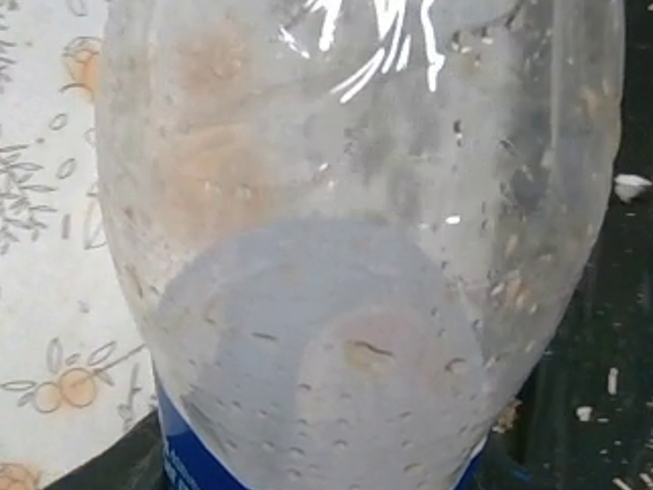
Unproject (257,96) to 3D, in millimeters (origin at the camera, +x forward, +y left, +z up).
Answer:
(74, 6, 13)

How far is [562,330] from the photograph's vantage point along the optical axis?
12.11 inches

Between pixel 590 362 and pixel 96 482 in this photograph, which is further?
pixel 590 362

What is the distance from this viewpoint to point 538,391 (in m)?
0.304

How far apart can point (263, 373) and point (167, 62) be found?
31 mm

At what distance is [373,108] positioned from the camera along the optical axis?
0.072 metres

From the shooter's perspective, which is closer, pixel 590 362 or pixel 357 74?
pixel 357 74

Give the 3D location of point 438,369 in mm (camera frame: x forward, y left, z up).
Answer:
(76, -11, -12)

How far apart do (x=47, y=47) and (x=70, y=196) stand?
0.049m

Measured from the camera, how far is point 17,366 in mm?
250

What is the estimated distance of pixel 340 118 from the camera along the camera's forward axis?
0.072 m

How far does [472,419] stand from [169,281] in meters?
0.034

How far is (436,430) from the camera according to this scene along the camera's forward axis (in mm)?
79

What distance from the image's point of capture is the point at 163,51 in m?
0.077

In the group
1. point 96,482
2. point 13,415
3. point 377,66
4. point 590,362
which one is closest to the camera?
point 377,66

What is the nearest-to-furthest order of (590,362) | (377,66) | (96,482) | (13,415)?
(377,66) → (96,482) → (13,415) → (590,362)

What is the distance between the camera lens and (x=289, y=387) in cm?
7.6

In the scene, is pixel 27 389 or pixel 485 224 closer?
pixel 485 224

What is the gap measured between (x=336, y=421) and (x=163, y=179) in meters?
0.029

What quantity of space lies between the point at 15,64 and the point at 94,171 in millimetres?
42

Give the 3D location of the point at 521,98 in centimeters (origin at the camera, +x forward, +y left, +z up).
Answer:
(7.4, -1.8, 1.3)

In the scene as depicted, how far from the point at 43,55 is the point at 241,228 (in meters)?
0.214

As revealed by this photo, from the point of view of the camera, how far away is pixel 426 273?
0.241ft
